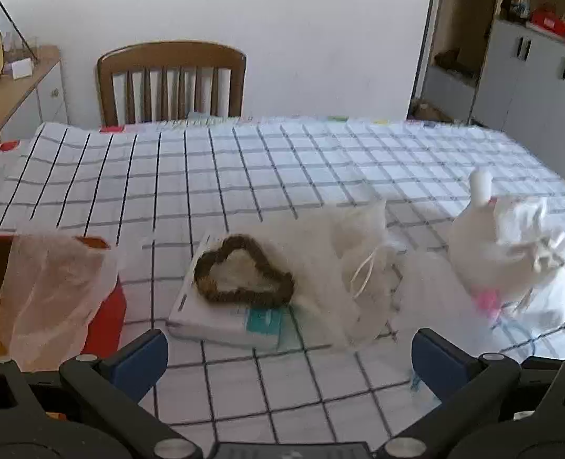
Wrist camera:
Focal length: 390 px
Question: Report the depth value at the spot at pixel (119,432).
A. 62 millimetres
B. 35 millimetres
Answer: A.

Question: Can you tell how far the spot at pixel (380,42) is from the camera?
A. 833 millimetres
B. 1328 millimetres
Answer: B.

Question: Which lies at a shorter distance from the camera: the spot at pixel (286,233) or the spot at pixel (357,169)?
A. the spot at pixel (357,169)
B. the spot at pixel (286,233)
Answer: B.

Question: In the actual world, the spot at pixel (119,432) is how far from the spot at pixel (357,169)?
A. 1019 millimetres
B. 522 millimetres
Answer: B.

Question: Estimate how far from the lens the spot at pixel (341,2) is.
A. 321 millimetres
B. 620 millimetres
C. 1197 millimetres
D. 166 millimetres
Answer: C.

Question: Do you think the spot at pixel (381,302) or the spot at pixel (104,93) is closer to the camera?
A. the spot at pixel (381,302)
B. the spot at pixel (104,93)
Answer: A.

